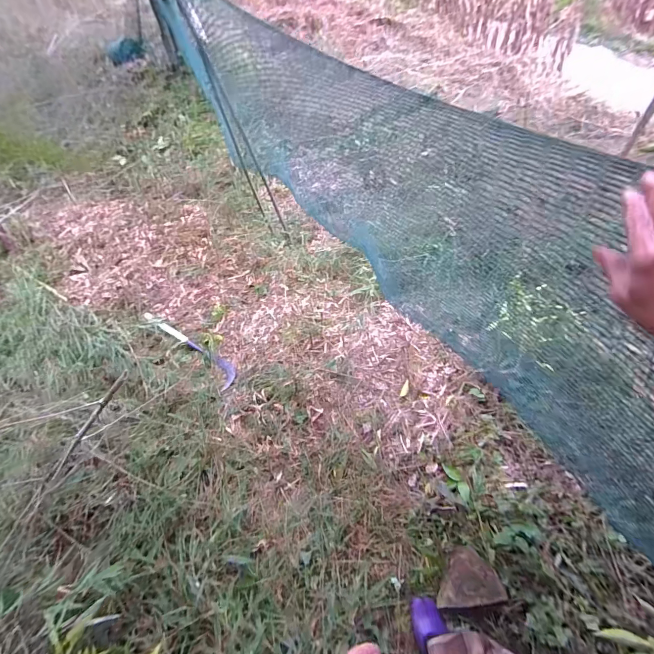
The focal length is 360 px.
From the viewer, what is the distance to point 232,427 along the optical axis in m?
1.416

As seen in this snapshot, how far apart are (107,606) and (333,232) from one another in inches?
90.05

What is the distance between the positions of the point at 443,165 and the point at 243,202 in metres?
1.361

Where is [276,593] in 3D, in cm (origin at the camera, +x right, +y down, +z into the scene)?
(-15.4, 82.1, 109.6)

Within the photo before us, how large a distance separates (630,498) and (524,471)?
30.6 cm

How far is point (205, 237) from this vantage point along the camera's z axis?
226.2 cm

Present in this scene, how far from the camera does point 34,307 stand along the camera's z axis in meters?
1.811

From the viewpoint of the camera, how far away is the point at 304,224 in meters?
2.569

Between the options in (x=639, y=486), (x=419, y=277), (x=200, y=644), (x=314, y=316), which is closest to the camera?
(x=200, y=644)

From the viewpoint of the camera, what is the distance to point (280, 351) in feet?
5.279

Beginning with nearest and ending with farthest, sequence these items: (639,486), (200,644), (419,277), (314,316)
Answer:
(200,644) → (639,486) → (314,316) → (419,277)

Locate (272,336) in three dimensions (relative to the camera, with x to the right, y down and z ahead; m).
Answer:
(-0.258, 0.046, 1.695)

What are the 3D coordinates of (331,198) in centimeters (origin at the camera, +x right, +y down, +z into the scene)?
(3.6, -97.0, 269.2)

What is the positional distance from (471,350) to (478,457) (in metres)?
0.507

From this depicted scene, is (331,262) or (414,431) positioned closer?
(414,431)

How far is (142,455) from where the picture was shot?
1.382 metres

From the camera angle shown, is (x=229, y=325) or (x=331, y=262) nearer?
(x=229, y=325)

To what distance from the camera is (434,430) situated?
135.1cm

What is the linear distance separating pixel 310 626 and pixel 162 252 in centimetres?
200.8

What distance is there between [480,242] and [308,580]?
1.670 meters

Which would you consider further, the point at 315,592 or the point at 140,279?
the point at 140,279

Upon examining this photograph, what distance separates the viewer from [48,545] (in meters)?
1.140

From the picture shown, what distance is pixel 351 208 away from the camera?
8.403 feet
